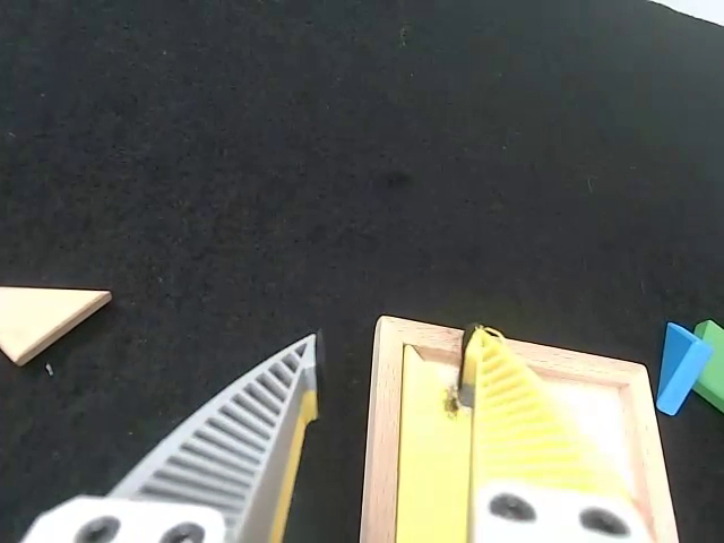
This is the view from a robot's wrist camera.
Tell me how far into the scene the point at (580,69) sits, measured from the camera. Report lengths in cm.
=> 30.2cm
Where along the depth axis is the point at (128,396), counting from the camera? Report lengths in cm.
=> 17.4cm
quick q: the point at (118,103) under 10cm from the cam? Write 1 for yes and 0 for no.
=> 0
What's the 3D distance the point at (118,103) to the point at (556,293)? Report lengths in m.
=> 0.208m
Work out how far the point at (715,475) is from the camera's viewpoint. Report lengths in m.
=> 0.213m
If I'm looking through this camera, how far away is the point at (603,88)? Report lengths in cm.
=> 29.9cm
